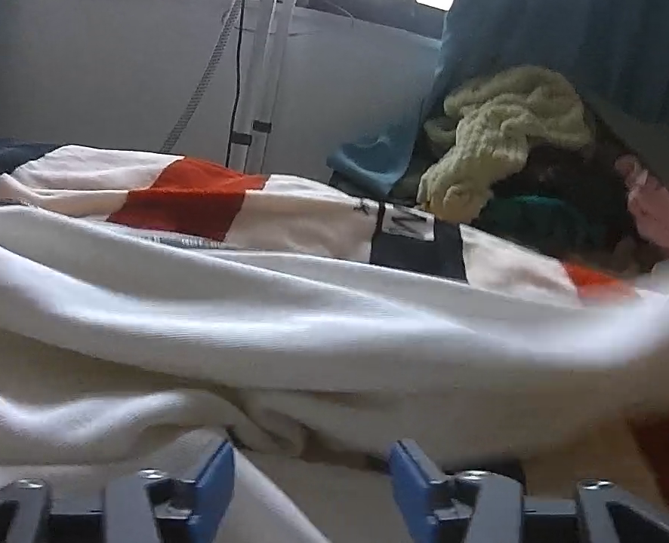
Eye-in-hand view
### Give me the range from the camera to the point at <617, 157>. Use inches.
54.5

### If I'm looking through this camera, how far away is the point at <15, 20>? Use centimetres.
147.9

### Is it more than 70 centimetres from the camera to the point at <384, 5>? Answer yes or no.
yes

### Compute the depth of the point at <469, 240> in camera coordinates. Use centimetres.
54.3

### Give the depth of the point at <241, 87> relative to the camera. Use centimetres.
153.9

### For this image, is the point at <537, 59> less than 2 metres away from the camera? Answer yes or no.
yes

